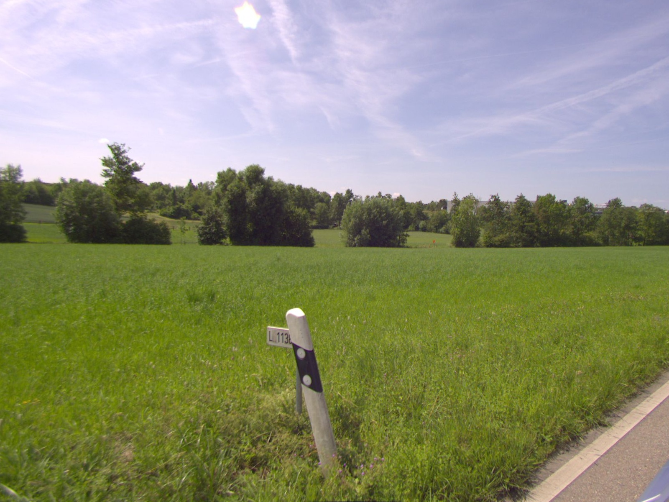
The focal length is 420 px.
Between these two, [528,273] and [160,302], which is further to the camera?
[528,273]

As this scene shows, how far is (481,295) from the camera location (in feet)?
33.7

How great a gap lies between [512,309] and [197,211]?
66152 mm

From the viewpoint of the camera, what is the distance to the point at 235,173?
70.7m

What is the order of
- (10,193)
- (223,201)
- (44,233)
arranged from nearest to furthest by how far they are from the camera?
(10,193)
(223,201)
(44,233)

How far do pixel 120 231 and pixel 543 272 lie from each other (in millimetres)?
58607

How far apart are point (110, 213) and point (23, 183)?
37.5 feet

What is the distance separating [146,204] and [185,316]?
60.1m

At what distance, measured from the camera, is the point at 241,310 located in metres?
7.15

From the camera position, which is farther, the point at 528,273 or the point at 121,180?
the point at 121,180

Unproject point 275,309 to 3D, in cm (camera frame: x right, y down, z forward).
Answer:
(-105, 101, 748)

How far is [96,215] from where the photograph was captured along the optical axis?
6001 cm

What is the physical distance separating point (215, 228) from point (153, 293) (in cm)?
5997

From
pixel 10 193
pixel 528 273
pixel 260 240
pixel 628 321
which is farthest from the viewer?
pixel 260 240

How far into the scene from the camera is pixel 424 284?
11.3m

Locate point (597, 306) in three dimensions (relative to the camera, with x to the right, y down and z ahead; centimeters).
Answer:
(577, 118, 881)

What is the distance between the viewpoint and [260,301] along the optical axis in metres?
8.04

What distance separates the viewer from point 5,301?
786 centimetres

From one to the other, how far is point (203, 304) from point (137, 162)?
61536 mm

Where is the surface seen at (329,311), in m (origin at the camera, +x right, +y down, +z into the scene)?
(-0.08, 1.07, 7.74)

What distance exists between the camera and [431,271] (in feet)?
50.4

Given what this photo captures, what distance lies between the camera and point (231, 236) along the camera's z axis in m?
70.0

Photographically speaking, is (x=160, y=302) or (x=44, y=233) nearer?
(x=160, y=302)
